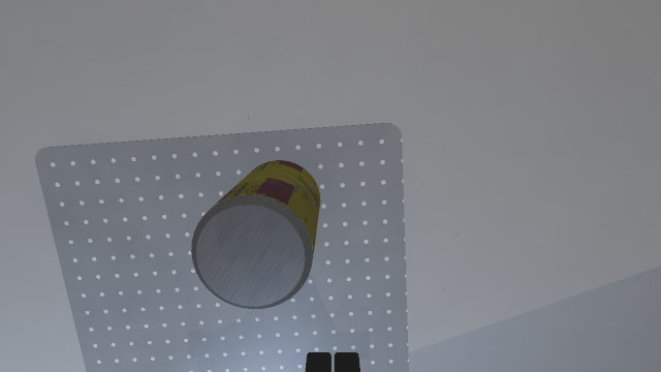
**Relative to the gripper, how far over to the left or right is the spot at pixel <264, 161> in inches? No need to be exact. Digits only. Count left as positive.**
2

**How far does the hand need to go straight ahead to be even with the can in inches? No need to be exact. Digits only.**
3

**Current distance from fingertips to the spot at pixel <131, 190> in inches? No need to be exact. Digits only.**
11

